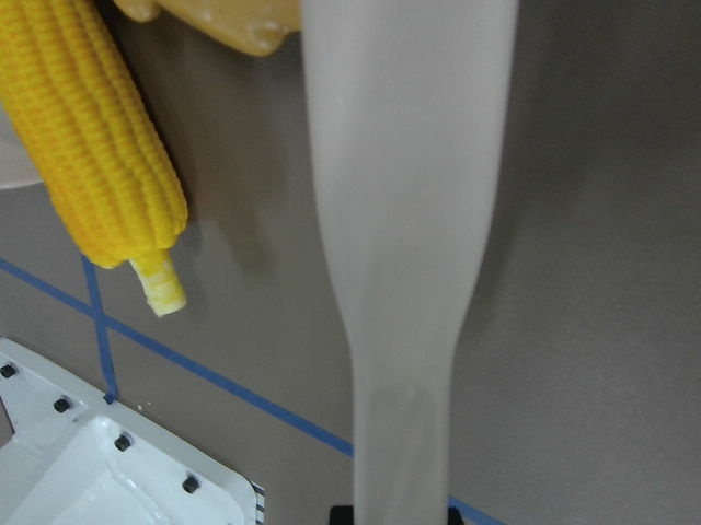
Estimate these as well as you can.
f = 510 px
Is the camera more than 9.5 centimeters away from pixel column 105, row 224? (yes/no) Yes.
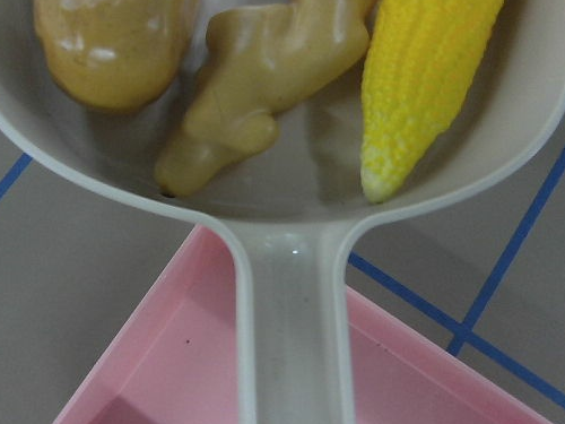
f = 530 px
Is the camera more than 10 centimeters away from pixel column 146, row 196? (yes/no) Yes.
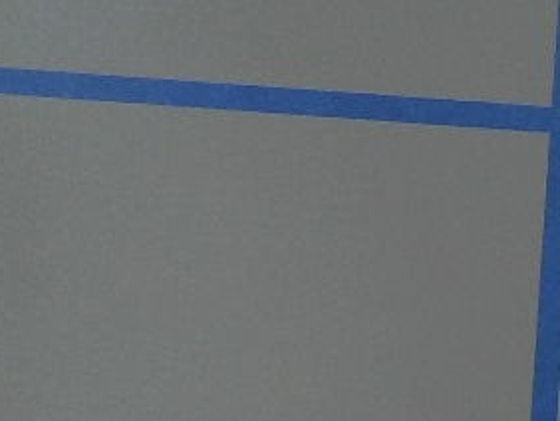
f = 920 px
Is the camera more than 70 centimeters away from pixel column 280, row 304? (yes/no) No.
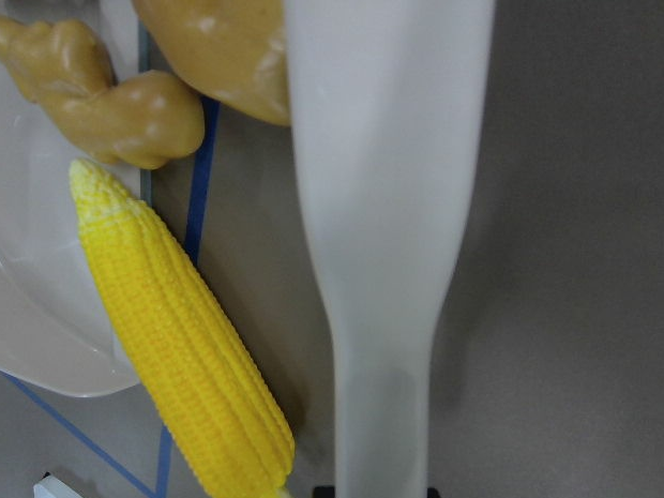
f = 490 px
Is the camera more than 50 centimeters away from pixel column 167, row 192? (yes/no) No.
